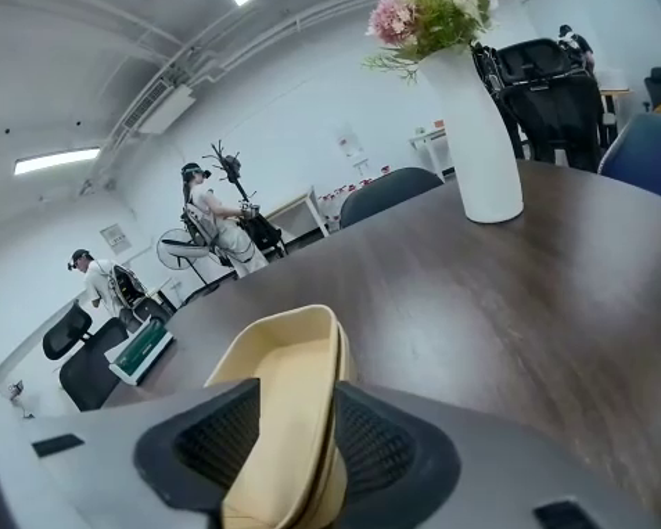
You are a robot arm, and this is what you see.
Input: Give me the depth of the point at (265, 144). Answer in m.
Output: 2.740 metres
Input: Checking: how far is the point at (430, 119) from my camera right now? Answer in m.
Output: 2.551 metres
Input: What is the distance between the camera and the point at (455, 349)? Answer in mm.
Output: 156 millimetres
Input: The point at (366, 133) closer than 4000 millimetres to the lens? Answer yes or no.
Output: Yes
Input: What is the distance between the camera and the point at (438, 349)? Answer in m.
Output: 0.163 metres
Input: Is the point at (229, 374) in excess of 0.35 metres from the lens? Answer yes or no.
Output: No
